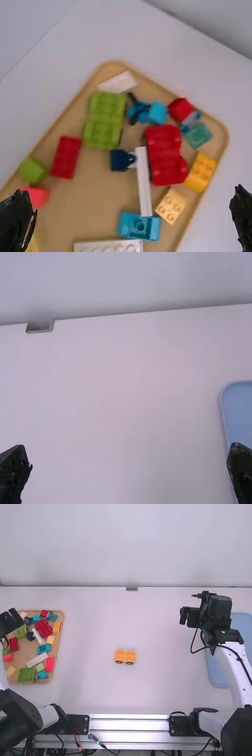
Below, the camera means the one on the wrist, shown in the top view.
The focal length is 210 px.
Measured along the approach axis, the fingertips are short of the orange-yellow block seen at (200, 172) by 18.9 centimetres.
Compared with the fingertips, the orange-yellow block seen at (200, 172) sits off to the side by 11.3 centimetres right.
